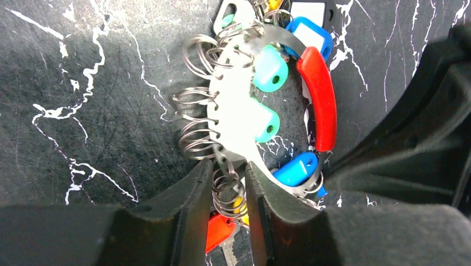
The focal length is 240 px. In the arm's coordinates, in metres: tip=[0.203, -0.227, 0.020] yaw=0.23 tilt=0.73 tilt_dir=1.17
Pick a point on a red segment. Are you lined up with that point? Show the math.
Red segment: at (311, 66)
Where the gripper would land if it went straight down: (227, 163)
Error right in the image ≈ 0.055 m
Error up in the image ≈ 0.058 m
Image right, in the arm's axes = (cos(yaw), sin(yaw)) = (cos(0.23), sin(0.23)) = (0.974, 0.228)
Image up, in the arm's axes = (-sin(yaw), cos(yaw)) = (-0.228, 0.974)
Move = error right × image right + error up × image up = 0.055 × (0.974, 0.228) + 0.058 × (-0.228, 0.974) = (0.040, 0.069) m
Target = tip + move = (0.203, -0.227) + (0.040, 0.069) = (0.243, -0.158) m
Distance to move = √(0.040² + 0.069²) = 0.080 m
Lined up (within 0.02 m)? 0.080 ≥ 0.02, so no
